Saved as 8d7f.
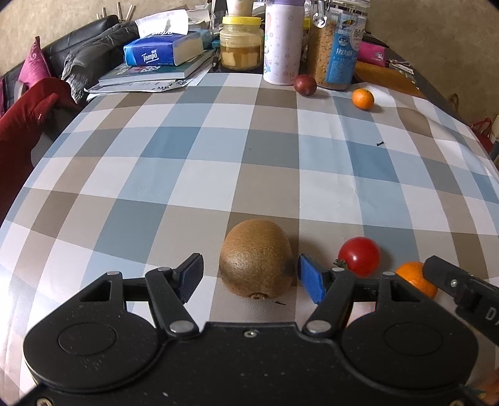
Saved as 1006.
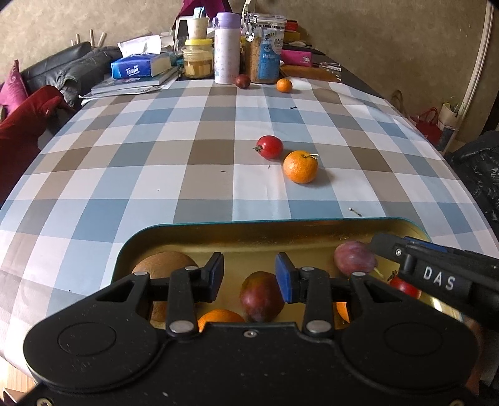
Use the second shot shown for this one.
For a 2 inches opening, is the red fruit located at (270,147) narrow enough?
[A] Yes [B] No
[A] Yes
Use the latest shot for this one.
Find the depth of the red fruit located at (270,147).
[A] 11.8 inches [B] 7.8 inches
[A] 11.8 inches
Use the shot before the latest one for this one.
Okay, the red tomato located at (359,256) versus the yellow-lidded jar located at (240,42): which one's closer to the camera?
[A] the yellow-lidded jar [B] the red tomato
[B] the red tomato
